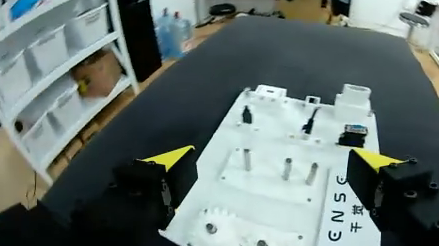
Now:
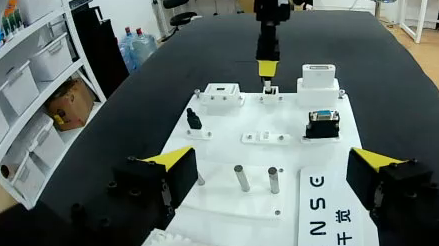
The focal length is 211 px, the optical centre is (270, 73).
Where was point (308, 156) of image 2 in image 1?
[337, 159]
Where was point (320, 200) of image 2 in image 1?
[342, 195]
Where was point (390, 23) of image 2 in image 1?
[420, 47]
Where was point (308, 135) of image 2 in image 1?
[340, 142]
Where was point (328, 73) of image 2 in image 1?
[364, 94]
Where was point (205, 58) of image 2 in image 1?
[252, 58]
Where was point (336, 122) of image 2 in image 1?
[364, 135]
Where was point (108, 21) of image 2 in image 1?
[147, 0]
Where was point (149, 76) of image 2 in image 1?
[197, 65]
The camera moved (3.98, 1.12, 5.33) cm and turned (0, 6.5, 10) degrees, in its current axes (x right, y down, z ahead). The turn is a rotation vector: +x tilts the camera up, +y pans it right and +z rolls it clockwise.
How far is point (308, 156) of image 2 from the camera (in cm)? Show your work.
Same point in image 1: (337, 159)
Lens distortion: too large to triangulate
Estimated depth ≈ 22.7 cm
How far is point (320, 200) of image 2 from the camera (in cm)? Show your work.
Same point in image 1: (342, 195)
Lens distortion: too large to triangulate
Estimated depth ≈ 17.5 cm
